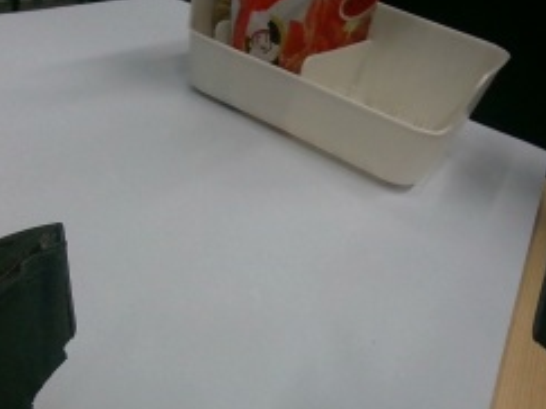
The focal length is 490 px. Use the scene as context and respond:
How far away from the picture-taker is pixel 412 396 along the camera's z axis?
0.213m

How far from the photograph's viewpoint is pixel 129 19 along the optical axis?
0.537 meters

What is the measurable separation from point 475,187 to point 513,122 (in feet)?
0.848

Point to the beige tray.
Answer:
(410, 117)

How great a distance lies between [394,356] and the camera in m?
0.230

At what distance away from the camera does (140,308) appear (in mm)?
215

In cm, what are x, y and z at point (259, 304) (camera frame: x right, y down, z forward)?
(-0.7, 4.9, 23.5)

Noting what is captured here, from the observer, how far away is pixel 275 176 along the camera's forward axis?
0.340 meters

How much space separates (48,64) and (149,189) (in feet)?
0.621

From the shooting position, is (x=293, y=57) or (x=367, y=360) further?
(x=293, y=57)

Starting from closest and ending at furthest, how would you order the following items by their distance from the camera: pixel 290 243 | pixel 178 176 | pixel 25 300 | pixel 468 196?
pixel 25 300
pixel 290 243
pixel 178 176
pixel 468 196

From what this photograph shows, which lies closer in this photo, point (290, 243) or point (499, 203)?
point (290, 243)

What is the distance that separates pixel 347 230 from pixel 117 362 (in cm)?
16.6

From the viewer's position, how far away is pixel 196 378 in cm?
19.3

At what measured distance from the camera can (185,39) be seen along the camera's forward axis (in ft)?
1.724

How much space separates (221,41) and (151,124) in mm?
93

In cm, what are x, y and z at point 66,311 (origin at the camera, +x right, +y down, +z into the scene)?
(-3.7, 1.9, 8.5)

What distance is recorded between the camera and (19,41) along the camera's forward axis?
16.61 inches
